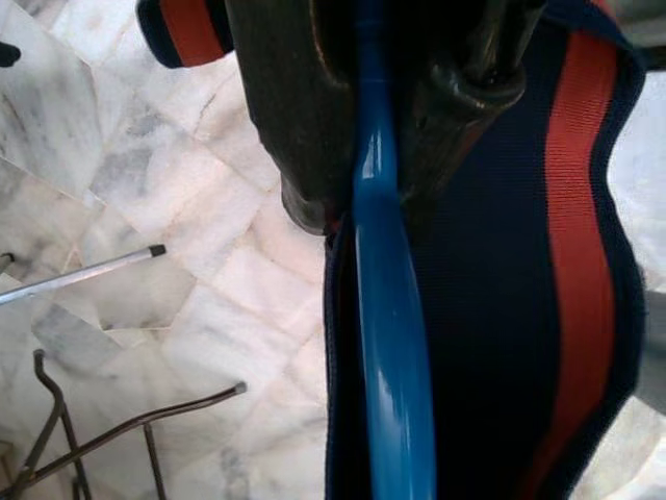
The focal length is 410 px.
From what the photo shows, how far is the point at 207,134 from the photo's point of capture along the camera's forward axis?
840 millimetres

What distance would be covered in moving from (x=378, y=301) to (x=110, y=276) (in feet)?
3.56

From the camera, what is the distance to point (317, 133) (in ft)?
0.20

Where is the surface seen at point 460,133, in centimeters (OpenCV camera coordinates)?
(1.9, -1.8, 6.1)

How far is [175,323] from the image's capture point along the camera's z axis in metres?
1.00

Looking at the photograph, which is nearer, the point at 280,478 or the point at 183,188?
the point at 183,188

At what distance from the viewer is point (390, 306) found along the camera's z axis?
0.06 metres

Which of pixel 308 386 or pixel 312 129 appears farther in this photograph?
pixel 308 386

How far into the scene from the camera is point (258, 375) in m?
1.00

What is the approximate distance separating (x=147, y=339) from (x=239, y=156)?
0.53 metres

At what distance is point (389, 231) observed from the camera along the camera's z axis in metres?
0.06

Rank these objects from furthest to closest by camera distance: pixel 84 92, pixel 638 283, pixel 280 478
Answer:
pixel 280 478 > pixel 84 92 > pixel 638 283

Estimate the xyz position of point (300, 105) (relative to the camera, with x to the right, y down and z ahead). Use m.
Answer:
(-0.005, -0.021, 0.059)

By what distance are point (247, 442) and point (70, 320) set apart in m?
0.56

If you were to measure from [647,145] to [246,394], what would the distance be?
986 millimetres

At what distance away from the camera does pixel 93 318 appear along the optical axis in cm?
104.8

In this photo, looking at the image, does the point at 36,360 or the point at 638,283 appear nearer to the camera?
the point at 638,283

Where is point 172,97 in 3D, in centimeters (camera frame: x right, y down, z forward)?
(-33.0, -32.2, 83.2)

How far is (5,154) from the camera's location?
0.96 meters

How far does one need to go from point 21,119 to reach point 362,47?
3.779ft

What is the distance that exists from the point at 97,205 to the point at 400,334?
1.06 metres

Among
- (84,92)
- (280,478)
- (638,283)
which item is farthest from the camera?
(280,478)

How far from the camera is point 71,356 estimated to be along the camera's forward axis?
1108 mm
